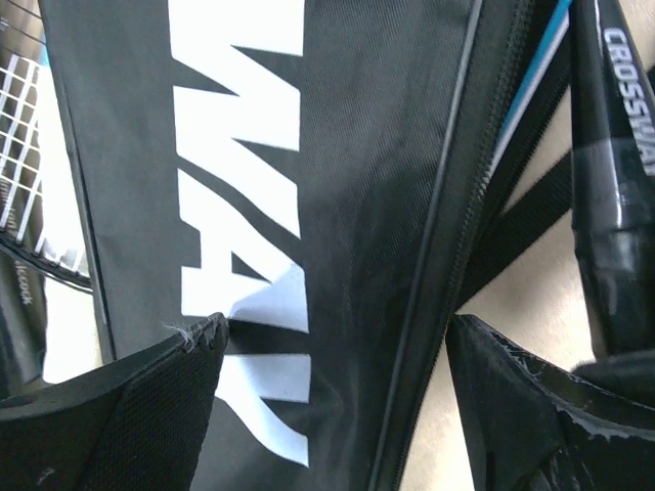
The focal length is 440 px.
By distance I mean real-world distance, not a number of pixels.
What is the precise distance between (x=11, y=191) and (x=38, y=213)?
0.016 meters

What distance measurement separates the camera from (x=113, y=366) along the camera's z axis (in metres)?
0.099

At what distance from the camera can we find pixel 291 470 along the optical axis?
15.9 centimetres

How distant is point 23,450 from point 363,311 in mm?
88

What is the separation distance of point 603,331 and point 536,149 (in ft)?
0.379

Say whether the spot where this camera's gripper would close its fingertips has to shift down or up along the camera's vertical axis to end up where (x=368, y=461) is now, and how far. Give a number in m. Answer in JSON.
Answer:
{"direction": "down", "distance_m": 0.047}

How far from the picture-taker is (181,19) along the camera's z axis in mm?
132

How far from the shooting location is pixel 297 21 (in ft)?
0.392

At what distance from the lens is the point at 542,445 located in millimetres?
74

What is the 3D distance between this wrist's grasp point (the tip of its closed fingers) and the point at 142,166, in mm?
85

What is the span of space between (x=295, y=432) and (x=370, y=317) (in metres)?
0.053

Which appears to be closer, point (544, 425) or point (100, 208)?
point (544, 425)

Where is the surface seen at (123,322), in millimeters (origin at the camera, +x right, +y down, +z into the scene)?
(-75, 29, 169)

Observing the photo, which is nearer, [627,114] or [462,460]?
[627,114]

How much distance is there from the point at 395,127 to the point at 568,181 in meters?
0.109

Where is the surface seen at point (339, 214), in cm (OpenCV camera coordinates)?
(0.4, -0.9, 12.8)

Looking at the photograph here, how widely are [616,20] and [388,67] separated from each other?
5.1cm

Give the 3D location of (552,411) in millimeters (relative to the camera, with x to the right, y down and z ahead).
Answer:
(38, 28, 71)

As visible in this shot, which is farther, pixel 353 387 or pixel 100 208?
pixel 100 208

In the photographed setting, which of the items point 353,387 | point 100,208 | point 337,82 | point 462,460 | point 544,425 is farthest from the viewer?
point 462,460

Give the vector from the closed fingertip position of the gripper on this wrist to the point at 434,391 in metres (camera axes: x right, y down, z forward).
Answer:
(0.045, 0.045, 0.061)

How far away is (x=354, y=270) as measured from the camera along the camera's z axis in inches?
5.13

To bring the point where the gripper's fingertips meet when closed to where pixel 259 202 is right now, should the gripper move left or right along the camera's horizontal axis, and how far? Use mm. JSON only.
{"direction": "left", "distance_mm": 27}

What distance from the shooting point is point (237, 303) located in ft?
0.487

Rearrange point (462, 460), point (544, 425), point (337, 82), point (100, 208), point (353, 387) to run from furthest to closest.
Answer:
point (462, 460) → point (100, 208) → point (353, 387) → point (337, 82) → point (544, 425)

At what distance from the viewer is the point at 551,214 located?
0.184 m

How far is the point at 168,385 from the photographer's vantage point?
10.2 cm
